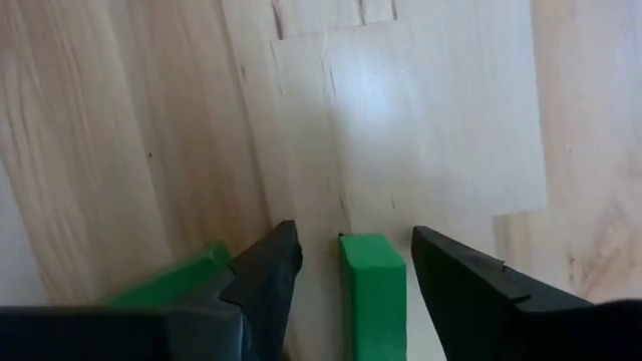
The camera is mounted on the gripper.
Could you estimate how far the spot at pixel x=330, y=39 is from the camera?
0.102 m
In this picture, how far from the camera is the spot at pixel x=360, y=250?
0.098 m
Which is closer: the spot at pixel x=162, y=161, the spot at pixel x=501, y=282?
the spot at pixel x=501, y=282
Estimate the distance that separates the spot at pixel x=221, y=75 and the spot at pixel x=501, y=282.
0.094 m
